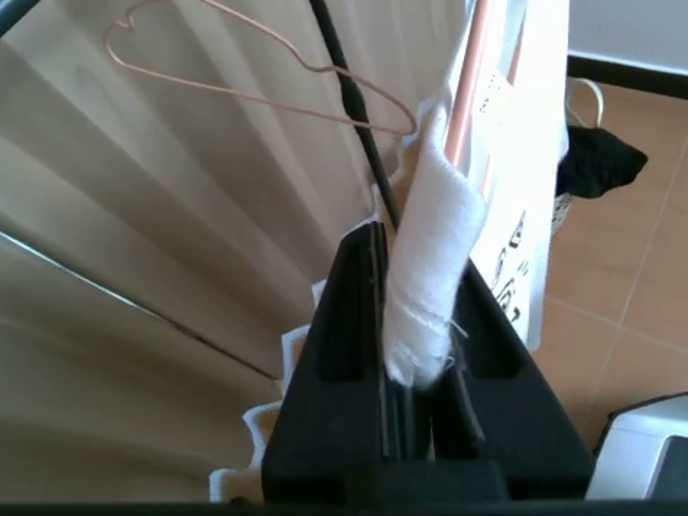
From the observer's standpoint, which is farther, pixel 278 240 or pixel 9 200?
pixel 278 240

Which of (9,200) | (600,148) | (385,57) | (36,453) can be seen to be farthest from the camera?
(385,57)

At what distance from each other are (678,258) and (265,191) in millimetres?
1103

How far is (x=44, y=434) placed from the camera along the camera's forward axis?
82.0 cm

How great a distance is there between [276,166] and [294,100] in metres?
0.158

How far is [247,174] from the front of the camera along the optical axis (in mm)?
1046

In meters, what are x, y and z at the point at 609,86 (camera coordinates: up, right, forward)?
(0.581, 0.893, 1.542)

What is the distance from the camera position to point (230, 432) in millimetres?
1299

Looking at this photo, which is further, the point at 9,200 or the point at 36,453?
the point at 36,453

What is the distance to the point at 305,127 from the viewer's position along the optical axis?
3.800 feet

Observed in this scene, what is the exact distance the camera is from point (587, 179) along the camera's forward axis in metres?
1.061

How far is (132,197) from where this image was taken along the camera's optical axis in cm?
82.6

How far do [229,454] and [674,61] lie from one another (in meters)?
1.744

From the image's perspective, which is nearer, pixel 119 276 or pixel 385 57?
pixel 119 276

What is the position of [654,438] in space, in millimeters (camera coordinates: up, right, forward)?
(-343, 587, 859)

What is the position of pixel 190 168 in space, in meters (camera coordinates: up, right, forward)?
(0.172, -0.295, 0.912)

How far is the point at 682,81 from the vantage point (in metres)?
1.381

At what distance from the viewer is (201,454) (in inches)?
47.63

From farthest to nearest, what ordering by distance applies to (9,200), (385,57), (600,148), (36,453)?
(385,57) > (600,148) > (36,453) > (9,200)

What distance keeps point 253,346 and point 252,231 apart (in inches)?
13.40

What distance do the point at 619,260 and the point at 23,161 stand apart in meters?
1.362

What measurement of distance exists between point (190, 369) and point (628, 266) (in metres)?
1.169

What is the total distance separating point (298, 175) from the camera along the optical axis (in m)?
1.187
